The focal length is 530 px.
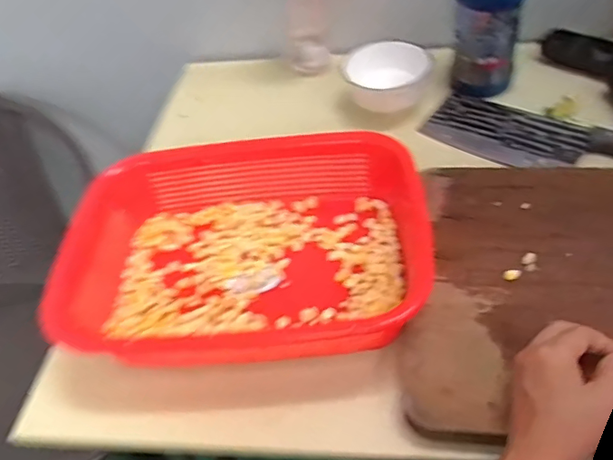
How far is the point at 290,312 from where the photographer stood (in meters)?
0.502

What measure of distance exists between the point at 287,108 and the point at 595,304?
0.461 m

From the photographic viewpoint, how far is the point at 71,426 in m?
0.474

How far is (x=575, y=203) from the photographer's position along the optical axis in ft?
1.705

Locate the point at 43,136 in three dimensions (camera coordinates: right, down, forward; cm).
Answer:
(-44.5, -15.9, 91.2)

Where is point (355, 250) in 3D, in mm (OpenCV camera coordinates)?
(50, 21, 538)

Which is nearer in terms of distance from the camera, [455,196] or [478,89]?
[455,196]

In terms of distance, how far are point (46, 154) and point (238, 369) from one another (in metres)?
0.650

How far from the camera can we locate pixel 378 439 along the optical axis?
0.421 metres

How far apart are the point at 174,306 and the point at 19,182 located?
63.1cm

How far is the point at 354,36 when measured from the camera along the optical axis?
0.969 metres

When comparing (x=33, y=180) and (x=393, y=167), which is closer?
(x=393, y=167)

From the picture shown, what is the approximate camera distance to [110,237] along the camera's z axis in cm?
55.5

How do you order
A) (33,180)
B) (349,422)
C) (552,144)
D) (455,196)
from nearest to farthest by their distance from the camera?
(349,422)
(455,196)
(552,144)
(33,180)

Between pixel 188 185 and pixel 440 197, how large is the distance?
27.6 cm

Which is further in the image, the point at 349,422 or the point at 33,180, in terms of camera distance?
the point at 33,180

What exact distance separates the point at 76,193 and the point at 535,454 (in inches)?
34.10

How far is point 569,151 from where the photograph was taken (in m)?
0.585

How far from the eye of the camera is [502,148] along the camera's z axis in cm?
61.4

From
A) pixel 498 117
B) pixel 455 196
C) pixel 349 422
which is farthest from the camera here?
pixel 498 117

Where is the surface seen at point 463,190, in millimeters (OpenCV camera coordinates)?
(164, -41, 546)

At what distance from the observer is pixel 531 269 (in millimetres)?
470

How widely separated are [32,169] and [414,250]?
2.521ft
